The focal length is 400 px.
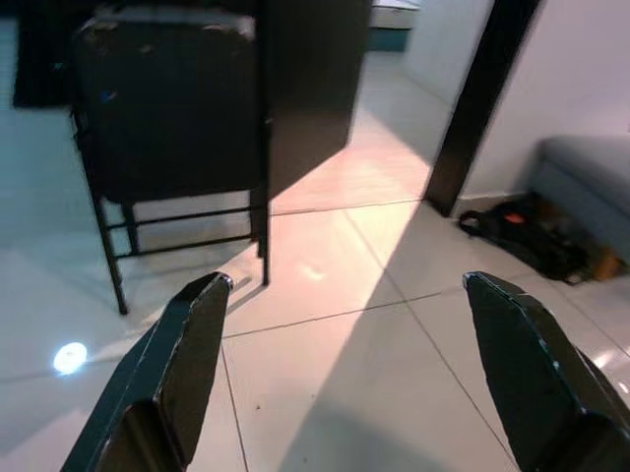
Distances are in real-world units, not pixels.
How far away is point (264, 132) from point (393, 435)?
70.1 cm

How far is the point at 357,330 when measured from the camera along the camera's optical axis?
3.323 feet

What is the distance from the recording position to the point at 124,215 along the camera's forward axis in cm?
103.9

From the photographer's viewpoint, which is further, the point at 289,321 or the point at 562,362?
the point at 289,321

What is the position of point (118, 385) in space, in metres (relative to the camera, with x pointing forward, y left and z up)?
(0.068, 0.035, -0.026)

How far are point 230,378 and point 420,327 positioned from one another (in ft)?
1.648

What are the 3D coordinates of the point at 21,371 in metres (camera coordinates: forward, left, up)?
(0.814, 0.612, -0.283)

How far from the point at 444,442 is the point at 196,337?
0.890m

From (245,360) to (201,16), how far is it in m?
0.721

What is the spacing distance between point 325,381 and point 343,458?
0.159m

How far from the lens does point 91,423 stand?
0.208 ft

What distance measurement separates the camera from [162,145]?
801mm

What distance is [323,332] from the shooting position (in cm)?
97.8

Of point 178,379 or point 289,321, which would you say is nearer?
point 178,379

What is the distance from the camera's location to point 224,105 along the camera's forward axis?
0.809 m

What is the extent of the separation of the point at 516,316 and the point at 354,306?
1.015 metres

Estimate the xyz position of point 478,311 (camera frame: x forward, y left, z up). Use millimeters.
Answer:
(105, -43, -20)

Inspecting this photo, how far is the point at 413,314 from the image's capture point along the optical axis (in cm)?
108.8

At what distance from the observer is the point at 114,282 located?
2.889 ft

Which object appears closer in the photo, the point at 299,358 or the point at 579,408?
the point at 579,408

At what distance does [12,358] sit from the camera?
2.718ft
